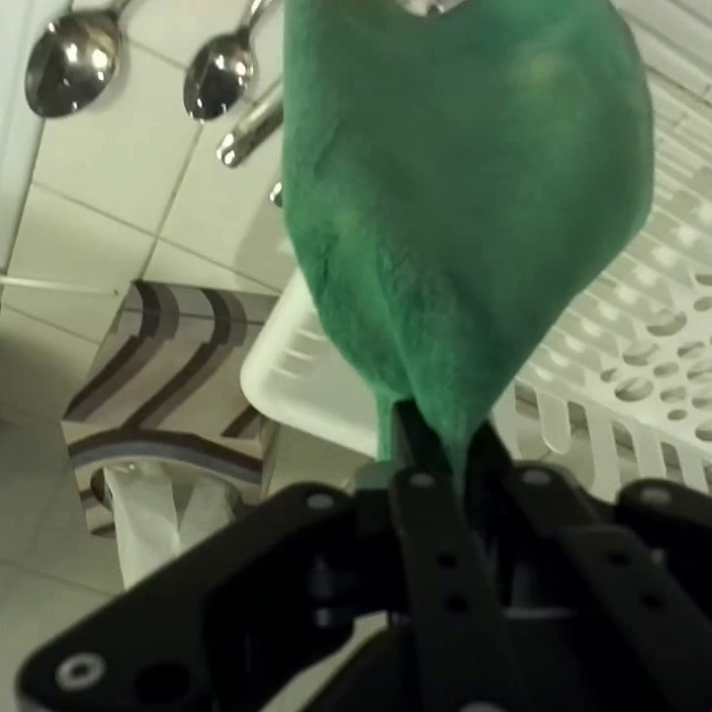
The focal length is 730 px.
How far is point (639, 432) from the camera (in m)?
0.499
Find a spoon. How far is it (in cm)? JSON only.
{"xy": [222, 70], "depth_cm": 36.4}
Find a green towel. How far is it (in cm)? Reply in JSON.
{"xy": [468, 154], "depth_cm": 16.5}
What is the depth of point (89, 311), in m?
0.501
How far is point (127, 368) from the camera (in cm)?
41.3
